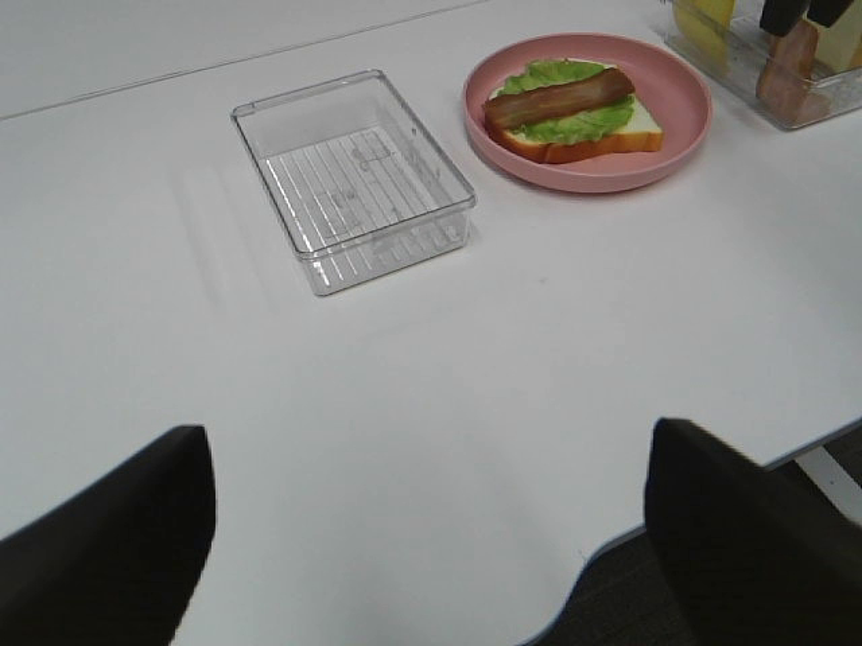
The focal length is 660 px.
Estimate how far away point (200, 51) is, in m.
0.699
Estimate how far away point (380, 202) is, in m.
0.537
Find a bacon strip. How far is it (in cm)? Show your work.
Pixel: (507, 111)
Opposite edges: (487, 117), (630, 81)
Size in the image = √((630 - 487)² + (117 - 81)²) = 147 px
Real size ≈ 12.8 cm
Distance from the camera = focal length × real size / size in the image = 660 × 12.8 / 147 = 57.5 cm
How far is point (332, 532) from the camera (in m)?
0.363
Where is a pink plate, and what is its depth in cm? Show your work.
Pixel: (671, 90)
Opposite edges: (465, 113), (710, 113)
Size in the image = 710 - 465 = 245 px
Real size ≈ 20.3 cm
Distance from the camera = focal length × real size / size in the image = 660 × 20.3 / 245 = 54.7 cm
